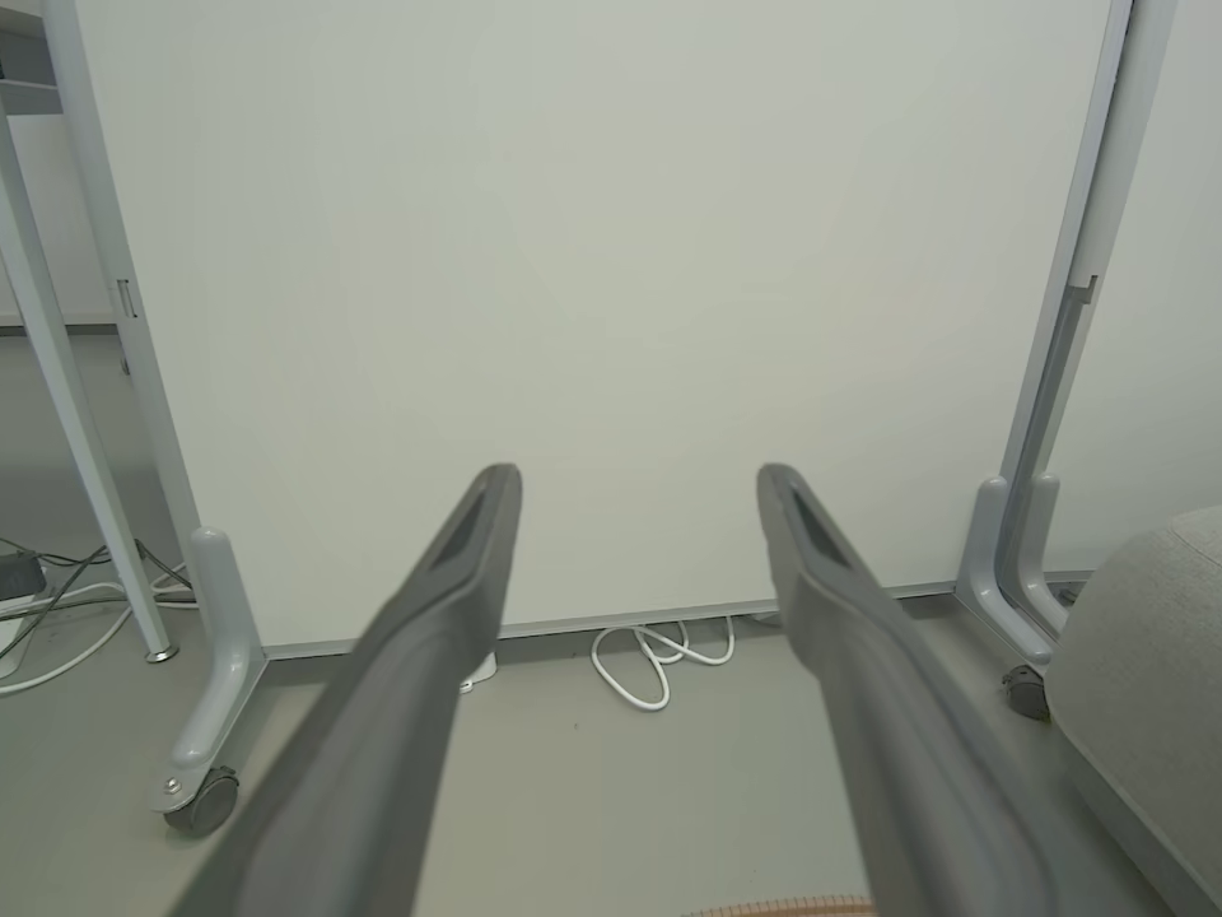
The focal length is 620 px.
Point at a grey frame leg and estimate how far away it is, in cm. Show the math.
Position in the image: (219, 587)
Opposite edges: (198, 791), (235, 559)
Size in the image = √((235 − 198)² + (791 − 559)²) = 235 px
True size ≈ 23.6 cm
Depth = focal length × true size ÷ size in the image = 620 × 23.6 ÷ 235 = 62.3 cm
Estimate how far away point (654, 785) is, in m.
0.668
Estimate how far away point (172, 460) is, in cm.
63.7
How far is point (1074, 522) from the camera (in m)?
0.884
